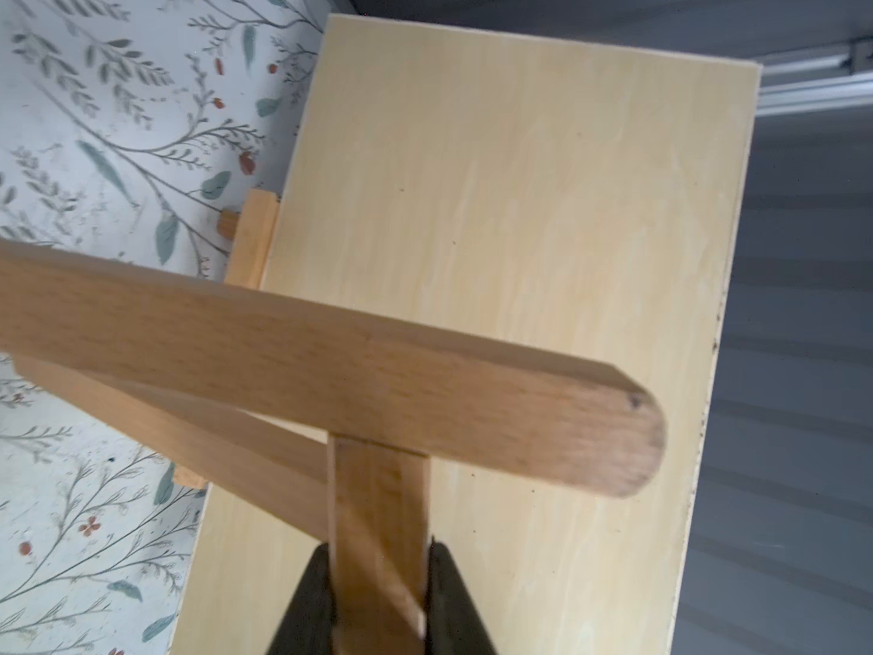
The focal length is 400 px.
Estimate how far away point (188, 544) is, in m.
0.327
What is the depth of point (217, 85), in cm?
29.3
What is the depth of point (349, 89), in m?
0.302
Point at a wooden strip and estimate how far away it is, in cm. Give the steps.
Pixel: (369, 583)
Edges: (330, 569), (426, 569)
Apparent size = 426 - 330 = 96 px
Real size ≈ 1.7 cm
Distance = focal length · real size / apparent size = 400 · 1.7 / 96 = 7.1 cm
